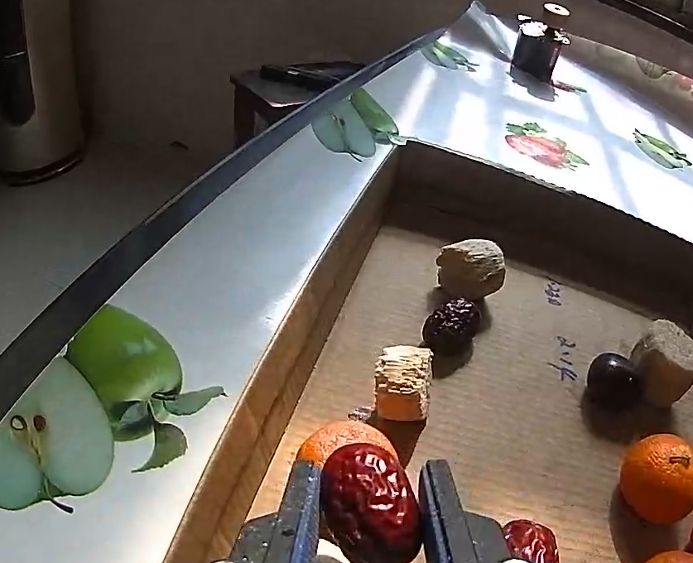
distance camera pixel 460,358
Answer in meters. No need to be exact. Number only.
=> 0.21
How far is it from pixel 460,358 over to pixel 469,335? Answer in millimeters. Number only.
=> 10
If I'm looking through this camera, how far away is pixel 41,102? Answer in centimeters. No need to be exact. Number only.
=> 144
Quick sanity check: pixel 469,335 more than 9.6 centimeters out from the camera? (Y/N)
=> Y
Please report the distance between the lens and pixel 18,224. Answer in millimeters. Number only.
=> 1422
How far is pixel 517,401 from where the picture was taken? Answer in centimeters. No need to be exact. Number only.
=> 20
